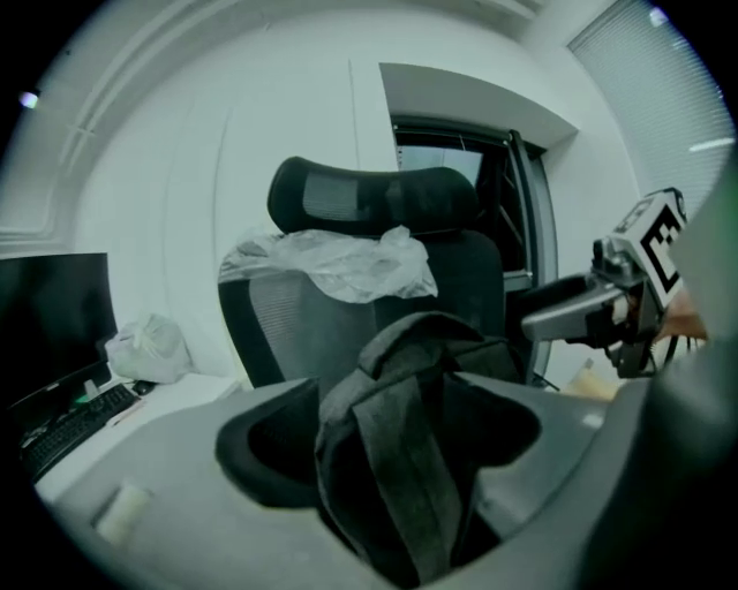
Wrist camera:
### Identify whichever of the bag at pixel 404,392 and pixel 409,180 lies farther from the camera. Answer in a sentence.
From the camera's viewpoint, the farther of the bag at pixel 404,392 and pixel 409,180 is pixel 409,180.

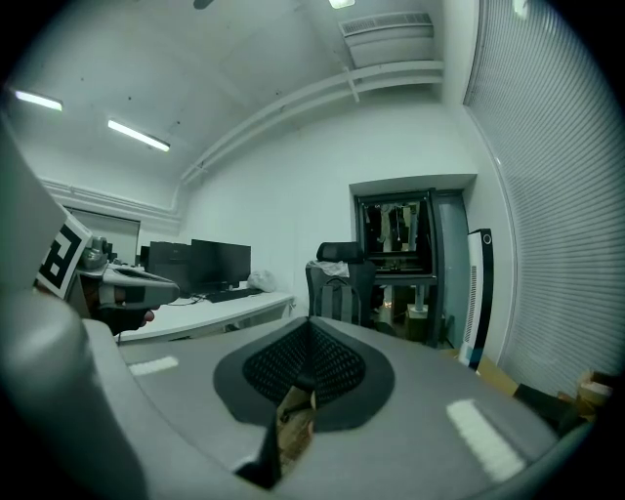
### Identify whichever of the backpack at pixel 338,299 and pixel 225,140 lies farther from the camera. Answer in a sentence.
From the camera's viewpoint, the farther of the backpack at pixel 338,299 and pixel 225,140 is pixel 225,140.

